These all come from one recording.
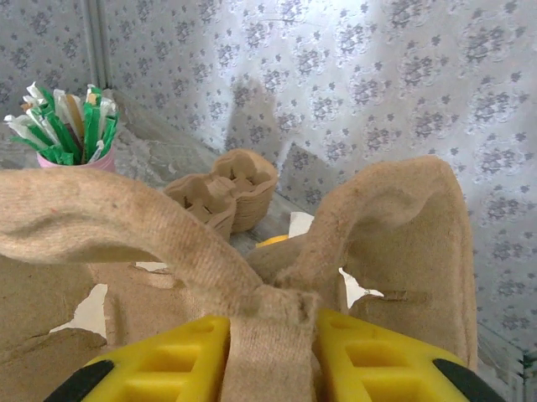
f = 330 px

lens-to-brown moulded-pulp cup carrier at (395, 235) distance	118 mm
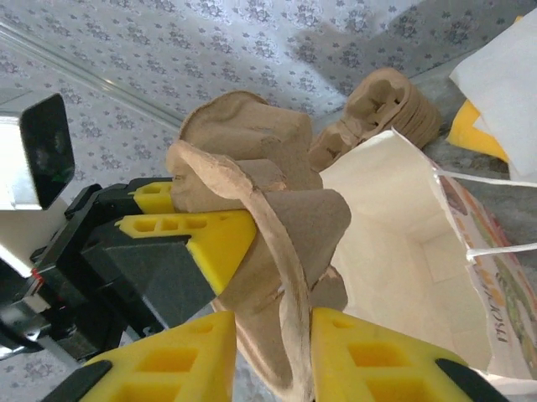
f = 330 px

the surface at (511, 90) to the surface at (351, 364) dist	505 mm
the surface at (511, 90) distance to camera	426 mm
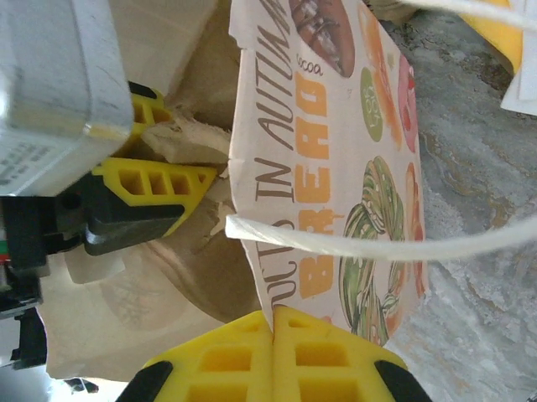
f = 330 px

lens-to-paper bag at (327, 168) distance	128 mm
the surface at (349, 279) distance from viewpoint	133 mm
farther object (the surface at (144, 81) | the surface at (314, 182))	the surface at (144, 81)
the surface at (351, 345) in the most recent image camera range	69 mm
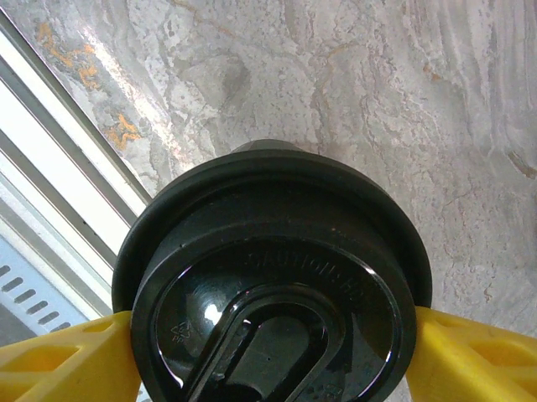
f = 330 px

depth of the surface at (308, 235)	68 mm
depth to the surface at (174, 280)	72 mm
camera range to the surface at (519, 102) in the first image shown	451 mm
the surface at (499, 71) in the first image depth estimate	446 mm
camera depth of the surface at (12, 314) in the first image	93 mm
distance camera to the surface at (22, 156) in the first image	648 mm
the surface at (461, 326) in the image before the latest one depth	310 mm
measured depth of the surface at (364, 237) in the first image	120 mm
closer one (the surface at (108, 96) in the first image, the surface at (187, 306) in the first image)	the surface at (187, 306) in the first image
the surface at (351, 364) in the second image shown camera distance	62 mm
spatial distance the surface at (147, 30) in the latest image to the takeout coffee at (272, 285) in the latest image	153 mm
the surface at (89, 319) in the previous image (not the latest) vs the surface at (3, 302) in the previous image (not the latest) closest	the surface at (3, 302) in the previous image (not the latest)
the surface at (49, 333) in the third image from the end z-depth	137 mm
